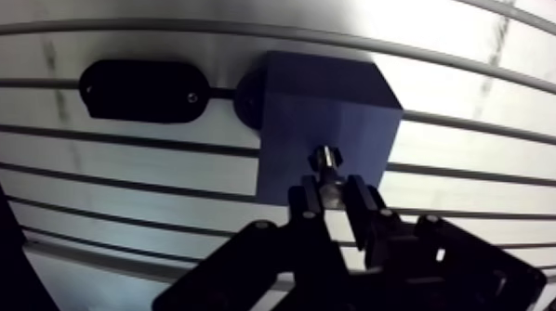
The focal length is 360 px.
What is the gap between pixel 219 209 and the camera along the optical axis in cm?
32.3

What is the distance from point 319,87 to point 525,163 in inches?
9.50

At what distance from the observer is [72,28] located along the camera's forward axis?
22.7cm

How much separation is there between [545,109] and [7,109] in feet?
1.61

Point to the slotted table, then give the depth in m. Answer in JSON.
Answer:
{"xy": [490, 162], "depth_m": 0.286}

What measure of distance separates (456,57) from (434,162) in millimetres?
94

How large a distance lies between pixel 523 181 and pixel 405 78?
7.42 inches

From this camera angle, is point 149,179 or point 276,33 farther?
point 149,179

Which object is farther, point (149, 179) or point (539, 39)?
point (149, 179)

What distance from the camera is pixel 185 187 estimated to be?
315 mm

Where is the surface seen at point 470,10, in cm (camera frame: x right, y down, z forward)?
(13.6, -10.2, 21.0)

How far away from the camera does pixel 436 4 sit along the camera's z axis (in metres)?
0.21

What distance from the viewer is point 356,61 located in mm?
232

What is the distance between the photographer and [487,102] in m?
0.25

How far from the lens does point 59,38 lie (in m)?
0.23

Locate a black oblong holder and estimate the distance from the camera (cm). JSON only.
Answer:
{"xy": [141, 91], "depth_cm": 23.9}

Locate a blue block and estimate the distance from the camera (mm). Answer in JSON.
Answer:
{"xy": [332, 107], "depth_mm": 182}

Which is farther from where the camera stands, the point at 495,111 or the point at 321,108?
the point at 495,111

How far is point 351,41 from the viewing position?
23.4cm

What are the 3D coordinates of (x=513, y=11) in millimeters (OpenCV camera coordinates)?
(180, -109, 211)
